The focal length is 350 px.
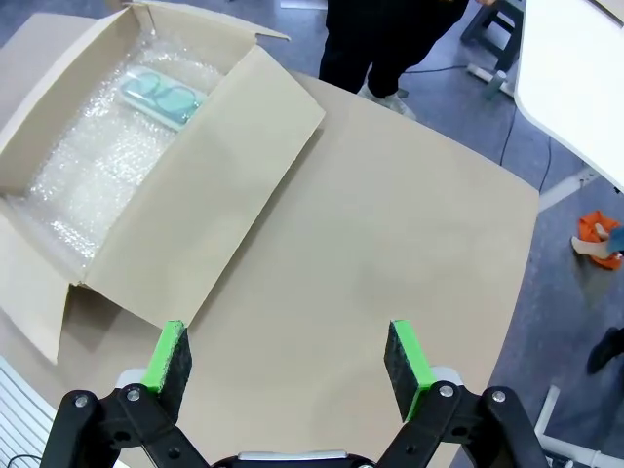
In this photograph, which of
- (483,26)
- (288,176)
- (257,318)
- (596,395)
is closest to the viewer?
(257,318)

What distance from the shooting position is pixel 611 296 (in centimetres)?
132.9

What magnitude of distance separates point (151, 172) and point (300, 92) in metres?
0.21

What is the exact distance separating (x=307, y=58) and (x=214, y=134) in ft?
4.79

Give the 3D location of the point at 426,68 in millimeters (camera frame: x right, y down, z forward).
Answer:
(594, -901, 1623)

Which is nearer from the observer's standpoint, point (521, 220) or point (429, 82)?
point (521, 220)

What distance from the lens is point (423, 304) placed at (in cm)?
41.2

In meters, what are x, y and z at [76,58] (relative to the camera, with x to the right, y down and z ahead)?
(-0.344, -0.266, 0.381)

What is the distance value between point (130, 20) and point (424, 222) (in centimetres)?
54.2

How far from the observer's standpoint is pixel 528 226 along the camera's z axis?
0.45 m

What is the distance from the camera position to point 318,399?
378 mm

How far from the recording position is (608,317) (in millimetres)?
1301

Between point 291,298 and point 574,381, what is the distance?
1594mm

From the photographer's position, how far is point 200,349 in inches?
15.15

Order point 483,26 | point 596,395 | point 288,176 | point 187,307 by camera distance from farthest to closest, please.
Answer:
point 483,26, point 596,395, point 288,176, point 187,307

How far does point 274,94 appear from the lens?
0.40 m

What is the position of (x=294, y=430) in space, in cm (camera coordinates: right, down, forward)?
(-2.1, 21.9, 36.7)

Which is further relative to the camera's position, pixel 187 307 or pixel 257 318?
pixel 257 318

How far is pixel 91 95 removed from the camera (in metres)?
0.45

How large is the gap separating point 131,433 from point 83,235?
1.341 ft

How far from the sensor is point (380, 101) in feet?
4.72

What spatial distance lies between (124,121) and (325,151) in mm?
300

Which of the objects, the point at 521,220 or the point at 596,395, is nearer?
the point at 521,220
